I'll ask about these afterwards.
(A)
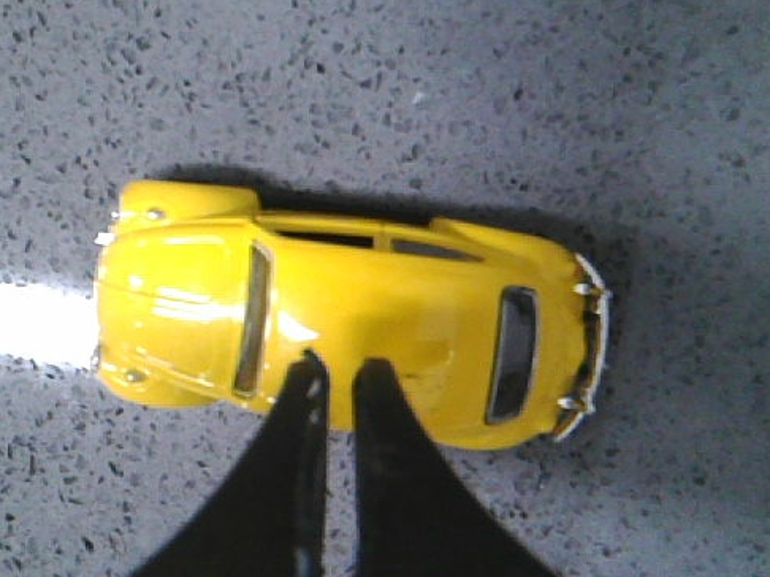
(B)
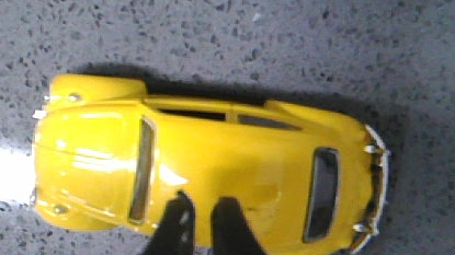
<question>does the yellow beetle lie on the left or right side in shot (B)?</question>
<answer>left</answer>
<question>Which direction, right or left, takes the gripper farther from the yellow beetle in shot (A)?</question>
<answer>right</answer>
